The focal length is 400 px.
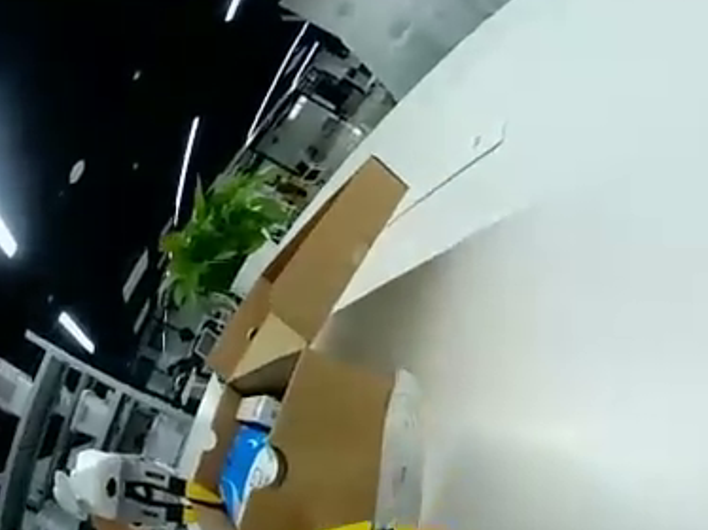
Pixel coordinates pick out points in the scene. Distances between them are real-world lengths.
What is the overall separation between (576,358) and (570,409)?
0.102 feet

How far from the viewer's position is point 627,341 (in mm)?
170

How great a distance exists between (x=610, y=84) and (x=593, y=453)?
1.068 feet

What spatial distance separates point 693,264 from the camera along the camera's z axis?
0.499 feet

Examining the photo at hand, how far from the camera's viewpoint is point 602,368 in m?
0.18

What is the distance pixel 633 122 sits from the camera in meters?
0.24

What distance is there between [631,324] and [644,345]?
16 mm

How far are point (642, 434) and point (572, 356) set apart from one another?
6.9 centimetres

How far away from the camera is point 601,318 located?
0.639ft

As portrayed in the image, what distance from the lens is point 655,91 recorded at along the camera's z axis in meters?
0.23

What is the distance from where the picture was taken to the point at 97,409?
190.8cm

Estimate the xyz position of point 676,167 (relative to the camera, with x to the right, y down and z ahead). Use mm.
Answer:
(203, -77, 189)

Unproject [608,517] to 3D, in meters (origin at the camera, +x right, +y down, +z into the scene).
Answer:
(0.115, 0.105, 0.122)

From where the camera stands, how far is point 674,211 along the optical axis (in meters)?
0.18

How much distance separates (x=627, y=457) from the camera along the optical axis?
0.13 m

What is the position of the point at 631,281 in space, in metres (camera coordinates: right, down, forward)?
(0.157, 0.001, 0.187)

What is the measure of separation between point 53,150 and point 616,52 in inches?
133.60

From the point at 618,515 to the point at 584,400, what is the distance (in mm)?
67
